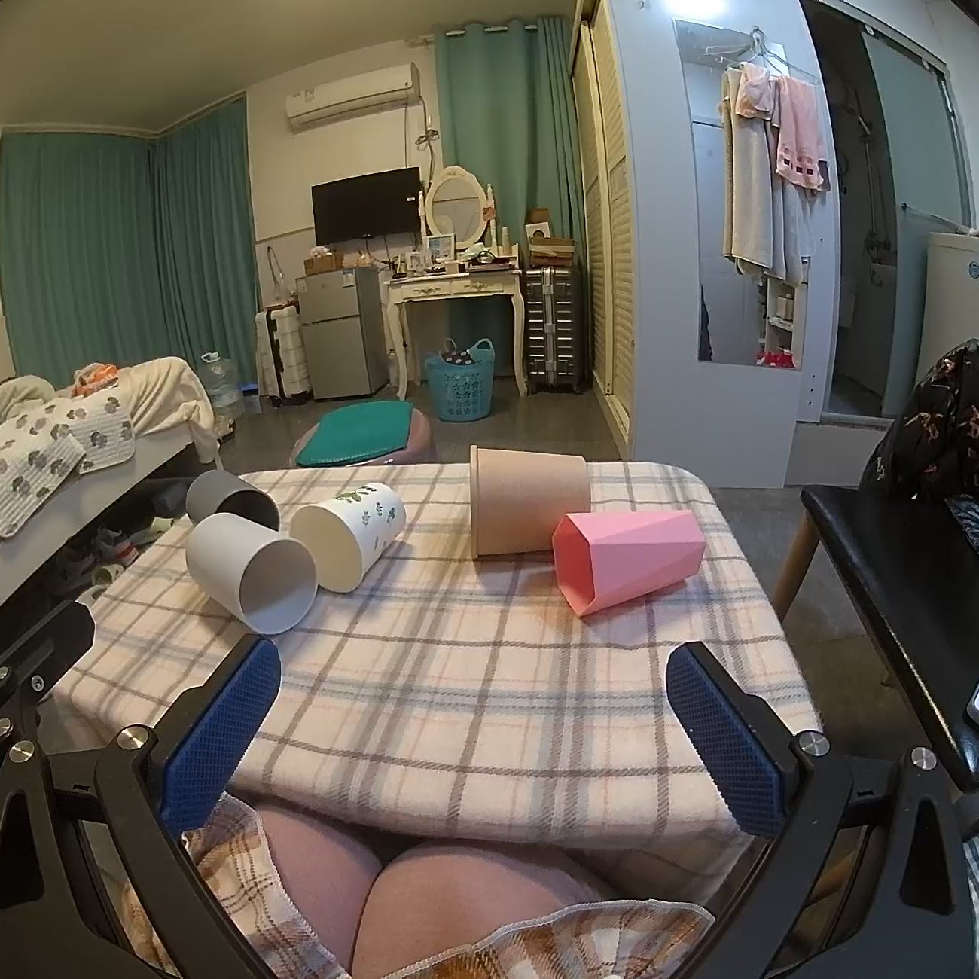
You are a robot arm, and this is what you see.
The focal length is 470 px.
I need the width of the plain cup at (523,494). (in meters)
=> About 0.087 meters.
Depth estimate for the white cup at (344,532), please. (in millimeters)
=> The depth is 316 millimeters.
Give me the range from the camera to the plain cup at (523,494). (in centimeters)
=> About 32.8 centimeters.
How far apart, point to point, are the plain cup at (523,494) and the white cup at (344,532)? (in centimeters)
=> 12.9 centimeters
